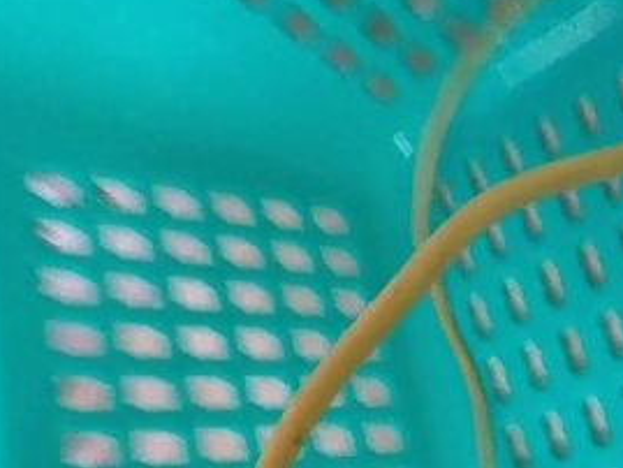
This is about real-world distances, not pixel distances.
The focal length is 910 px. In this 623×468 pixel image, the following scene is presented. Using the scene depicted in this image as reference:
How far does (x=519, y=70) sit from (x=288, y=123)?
5.1cm

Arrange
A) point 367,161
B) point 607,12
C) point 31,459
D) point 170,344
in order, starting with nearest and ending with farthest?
point 31,459
point 170,344
point 607,12
point 367,161

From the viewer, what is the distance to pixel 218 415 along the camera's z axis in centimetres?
17.4

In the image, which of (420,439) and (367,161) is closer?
(420,439)

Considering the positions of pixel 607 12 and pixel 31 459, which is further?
pixel 607 12

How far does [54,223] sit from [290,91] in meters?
0.062

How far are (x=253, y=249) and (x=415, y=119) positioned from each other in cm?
5.0

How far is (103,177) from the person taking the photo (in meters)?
0.186

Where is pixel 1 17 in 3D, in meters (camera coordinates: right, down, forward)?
(-0.060, -0.042, 0.178)

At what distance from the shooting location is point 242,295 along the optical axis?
0.629ft

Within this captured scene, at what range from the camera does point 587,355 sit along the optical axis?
0.188 meters

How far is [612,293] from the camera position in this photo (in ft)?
0.613

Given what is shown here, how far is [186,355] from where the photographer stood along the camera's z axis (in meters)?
0.176

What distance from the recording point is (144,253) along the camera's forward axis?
0.599ft

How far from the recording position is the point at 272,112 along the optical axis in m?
0.208

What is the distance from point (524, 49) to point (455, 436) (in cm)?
8.3

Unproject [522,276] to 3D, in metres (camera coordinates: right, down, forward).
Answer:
(0.044, 0.010, 0.200)

